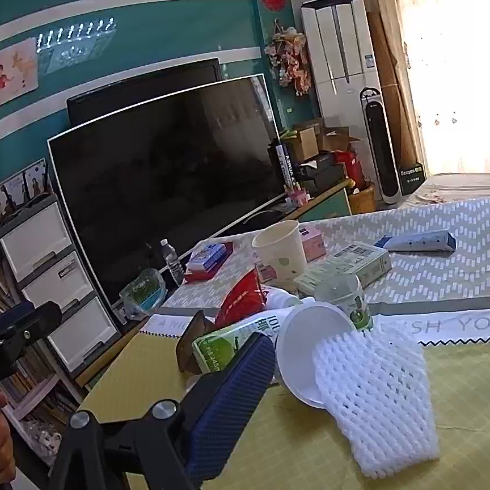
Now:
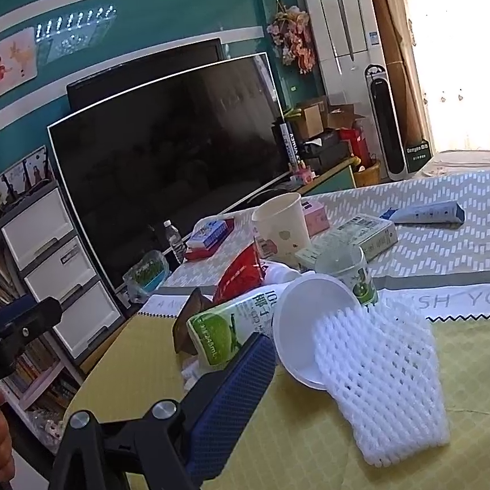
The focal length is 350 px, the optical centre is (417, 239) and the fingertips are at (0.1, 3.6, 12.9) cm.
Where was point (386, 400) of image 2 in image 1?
[381, 418]
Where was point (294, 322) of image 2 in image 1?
[296, 346]
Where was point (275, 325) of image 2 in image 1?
[278, 348]
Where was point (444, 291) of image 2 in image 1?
[436, 317]
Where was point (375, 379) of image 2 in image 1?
[371, 399]
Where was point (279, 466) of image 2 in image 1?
[282, 477]
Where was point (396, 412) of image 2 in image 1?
[390, 429]
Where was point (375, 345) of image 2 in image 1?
[371, 368]
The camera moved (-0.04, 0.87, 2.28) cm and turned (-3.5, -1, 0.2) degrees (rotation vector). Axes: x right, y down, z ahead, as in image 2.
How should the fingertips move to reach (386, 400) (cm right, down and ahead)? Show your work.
In image 1: (381, 418)
Lens distortion: too large to triangulate
Depth ≈ 22.7 cm
Right of the camera ≈ -2.2 cm
Down from the camera ≈ 11.3 cm
From the fingertips = (right, down, depth) - fingertips = (-2.2, 11.3, 22.7) - (0.1, 3.6, 12.9) = (-2.3, 7.7, 9.8) cm
Between the fingers? no
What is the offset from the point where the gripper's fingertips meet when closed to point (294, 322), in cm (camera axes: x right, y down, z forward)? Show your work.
In image 1: (296, 346)
Lens distortion: too large to triangulate
Depth ≈ 26.0 cm
Right of the camera ≈ -9.8 cm
Down from the camera ≈ 6.6 cm
From the fingertips = (right, down, depth) - fingertips = (-9.8, 6.6, 26.0) - (0.1, 3.6, 12.9) = (-9.9, 3.0, 13.1) cm
Between the fingers? no
